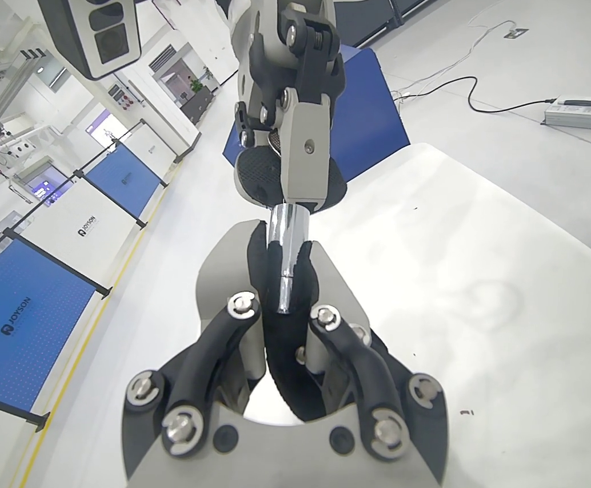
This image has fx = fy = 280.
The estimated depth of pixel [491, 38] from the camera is 2.0 m.
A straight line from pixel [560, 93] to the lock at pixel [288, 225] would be 1.9 m long.
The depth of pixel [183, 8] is 5.5 m.
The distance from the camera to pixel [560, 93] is 1.3 m.
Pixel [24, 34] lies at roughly 3.6 m from the camera.
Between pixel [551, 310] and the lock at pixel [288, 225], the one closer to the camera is the lock at pixel [288, 225].
